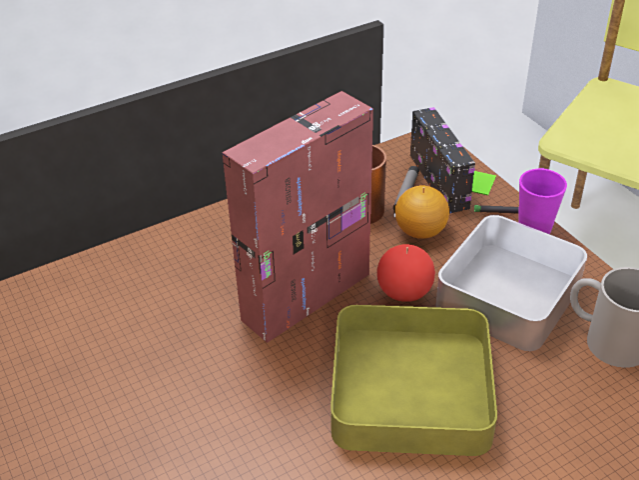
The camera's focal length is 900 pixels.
If I drew a straight line from the point at 556,191 to the bin at 413,381, how long would it be? In m, please.
Answer:
Around 0.40 metres, point to point.
If I drew a straight line from the point at 601,22 to the box at 301,212, how long would it be? In m, please.
Answer:
Around 1.92 metres, point to point.
If I drew a straight line from the cup at 538,206 to the pen at 496,209, how long would it be? In m, please.
Answer:
Around 0.10 metres, point to point.
If I drew a straight line from the point at 345,272 to the point at 430,378, how long would it be? In m, please.
Answer:
Around 0.20 metres, point to point.
If I drew a straight line from the point at 579,294 to the point at 439,163, how long would it be? In m, please.
Answer:
Around 0.30 metres, point to point.
Work out how far the cup at 538,206 is from the camera's viewpoint. In m, please.
Answer:
1.33 metres.
